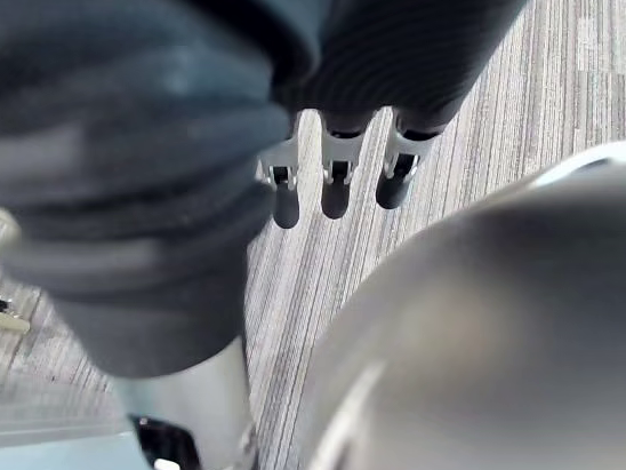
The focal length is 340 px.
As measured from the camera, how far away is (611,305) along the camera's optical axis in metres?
0.067

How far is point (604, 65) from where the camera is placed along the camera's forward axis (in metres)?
0.708

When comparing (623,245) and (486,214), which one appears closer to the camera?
(623,245)

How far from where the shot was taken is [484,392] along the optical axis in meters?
0.067

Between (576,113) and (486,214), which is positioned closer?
(486,214)

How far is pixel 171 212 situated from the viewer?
0.047 meters

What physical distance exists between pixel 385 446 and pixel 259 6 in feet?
0.263

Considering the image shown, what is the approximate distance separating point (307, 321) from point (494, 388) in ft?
1.778

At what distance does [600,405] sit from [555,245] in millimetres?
39

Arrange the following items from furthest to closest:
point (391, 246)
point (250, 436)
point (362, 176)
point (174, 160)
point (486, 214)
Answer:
point (362, 176) > point (391, 246) > point (486, 214) > point (250, 436) > point (174, 160)

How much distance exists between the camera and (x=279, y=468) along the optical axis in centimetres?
49.9

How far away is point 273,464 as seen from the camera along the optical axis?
0.503m

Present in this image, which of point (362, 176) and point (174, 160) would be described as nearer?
point (174, 160)

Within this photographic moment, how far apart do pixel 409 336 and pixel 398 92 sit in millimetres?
63

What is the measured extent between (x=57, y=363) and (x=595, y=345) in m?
0.797

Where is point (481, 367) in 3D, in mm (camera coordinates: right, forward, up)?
(36, 70, -28)

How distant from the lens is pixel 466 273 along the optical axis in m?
0.093

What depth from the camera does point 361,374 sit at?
4.39 inches

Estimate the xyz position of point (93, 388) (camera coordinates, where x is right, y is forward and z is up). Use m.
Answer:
(-0.376, 0.582, -0.263)

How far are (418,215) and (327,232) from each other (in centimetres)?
17.5

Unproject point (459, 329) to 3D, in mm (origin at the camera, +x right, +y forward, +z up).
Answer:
(35, 80, -23)

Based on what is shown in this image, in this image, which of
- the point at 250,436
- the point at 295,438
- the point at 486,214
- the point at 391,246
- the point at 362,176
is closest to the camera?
the point at 250,436

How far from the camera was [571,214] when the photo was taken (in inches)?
3.50
